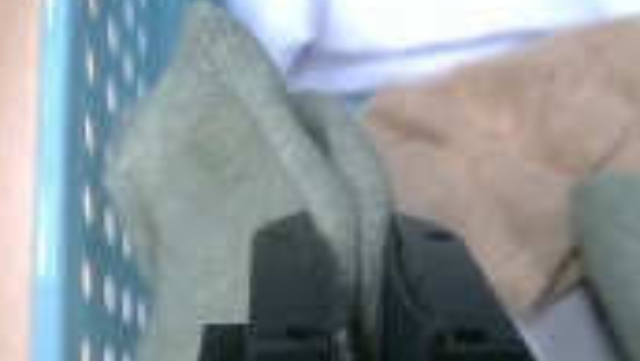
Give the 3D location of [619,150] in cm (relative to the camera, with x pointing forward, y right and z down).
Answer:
(22.2, 8.0, -0.8)

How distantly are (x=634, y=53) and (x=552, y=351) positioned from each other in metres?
0.084

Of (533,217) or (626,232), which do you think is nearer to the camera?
(626,232)

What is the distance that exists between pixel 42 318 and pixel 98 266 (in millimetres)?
26

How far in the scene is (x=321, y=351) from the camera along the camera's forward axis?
77 mm

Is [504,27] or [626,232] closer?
[626,232]

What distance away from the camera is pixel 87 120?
0.536 feet

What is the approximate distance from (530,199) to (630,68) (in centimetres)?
4.8

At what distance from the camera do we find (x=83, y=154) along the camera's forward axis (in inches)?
6.19

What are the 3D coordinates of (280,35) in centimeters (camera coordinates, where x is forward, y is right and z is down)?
(22.2, -1.1, -3.9)

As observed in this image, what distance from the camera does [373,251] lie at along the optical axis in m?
0.105

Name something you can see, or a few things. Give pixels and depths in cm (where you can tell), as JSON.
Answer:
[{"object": "tan sock", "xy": [619, 94], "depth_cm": 22.5}, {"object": "basket wall", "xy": [80, 173], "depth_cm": 15.3}, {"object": "pale green sock", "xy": [247, 180]}]

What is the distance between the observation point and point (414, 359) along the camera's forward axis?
3.28 inches

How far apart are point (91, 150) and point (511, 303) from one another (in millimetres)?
103

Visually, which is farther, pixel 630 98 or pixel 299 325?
pixel 630 98

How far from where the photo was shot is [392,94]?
0.225m

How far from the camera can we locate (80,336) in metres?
0.145

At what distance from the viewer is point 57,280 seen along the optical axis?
0.455ft
